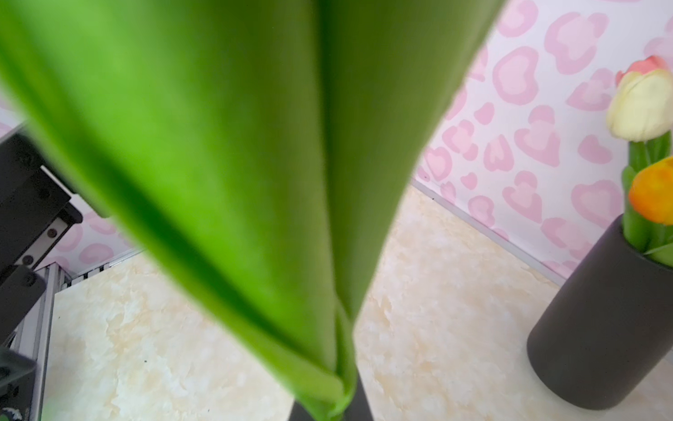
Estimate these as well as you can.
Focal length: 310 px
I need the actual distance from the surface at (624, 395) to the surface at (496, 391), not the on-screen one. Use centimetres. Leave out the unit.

12.0

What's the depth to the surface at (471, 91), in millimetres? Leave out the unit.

502

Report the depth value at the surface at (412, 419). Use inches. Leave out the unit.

14.3

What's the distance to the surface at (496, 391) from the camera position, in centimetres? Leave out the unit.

37.6

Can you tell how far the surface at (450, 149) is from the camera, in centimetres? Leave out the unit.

58.9

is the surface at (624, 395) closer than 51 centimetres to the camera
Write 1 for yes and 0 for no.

1

